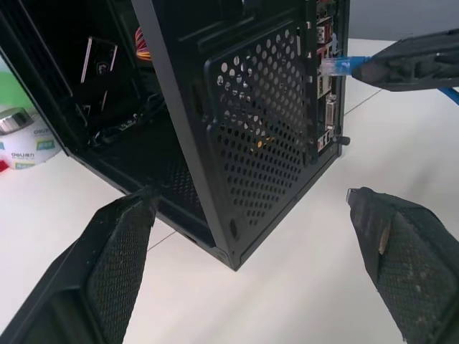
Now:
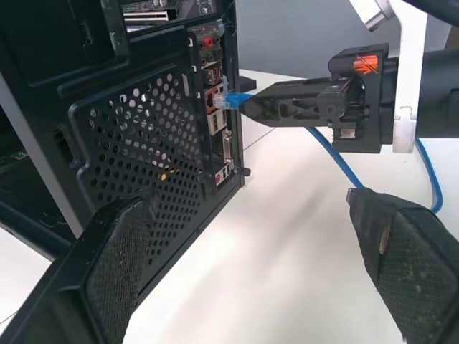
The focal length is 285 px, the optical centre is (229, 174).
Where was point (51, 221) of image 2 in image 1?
[155, 185]
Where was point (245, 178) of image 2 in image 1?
[343, 147]
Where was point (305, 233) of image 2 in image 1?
hidden
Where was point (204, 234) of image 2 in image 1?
[302, 202]
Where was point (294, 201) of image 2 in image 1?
[400, 172]
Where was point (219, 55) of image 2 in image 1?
[332, 10]
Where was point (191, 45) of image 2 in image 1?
[307, 0]
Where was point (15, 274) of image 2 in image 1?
hidden
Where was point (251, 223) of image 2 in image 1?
hidden
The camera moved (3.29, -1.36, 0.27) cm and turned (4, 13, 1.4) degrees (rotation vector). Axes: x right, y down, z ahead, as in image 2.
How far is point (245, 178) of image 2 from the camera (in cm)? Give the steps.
Same point in image 1: (343, 147)
Lens distortion: small
Corrected for the turn = (343, 147) rotated by (-4, -13, -1.4) degrees = (272, 166)
Shift in x = 272 − 245 = 27 px
Pixels from centre = 272 − 229 = 43 px
Depth = (focal length × move right − pixels from centre × move ahead) / shift = (285 × 3.29 − 43 × 0.27) / 27 = (937.65 − 11.61) / 27 = 926.04 / 27 = 34.3 cm
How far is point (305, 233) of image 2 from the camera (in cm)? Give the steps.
Same point in image 1: hidden, so can't triangulate
Depth by eye ≈ 27.1 cm
